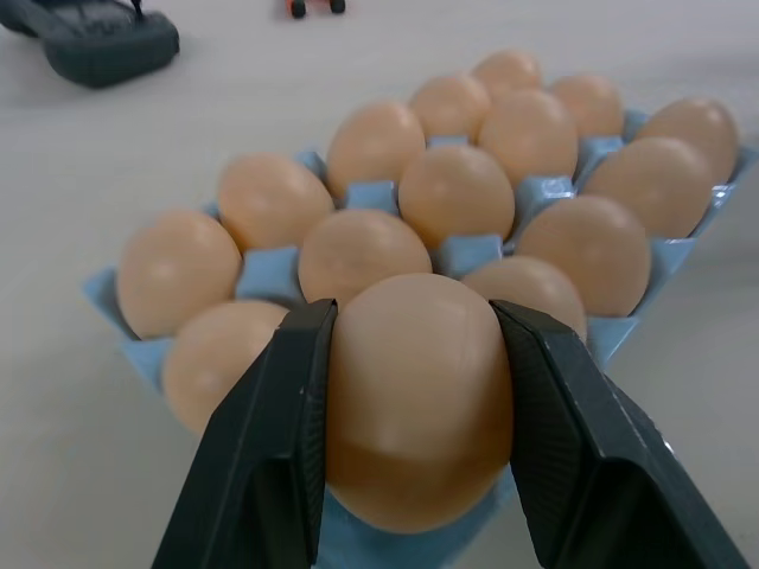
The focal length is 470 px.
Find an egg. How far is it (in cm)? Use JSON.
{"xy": [420, 420], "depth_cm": 7.6}
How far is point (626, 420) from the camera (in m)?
0.062
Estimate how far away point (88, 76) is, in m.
0.339
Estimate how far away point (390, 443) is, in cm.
7.6
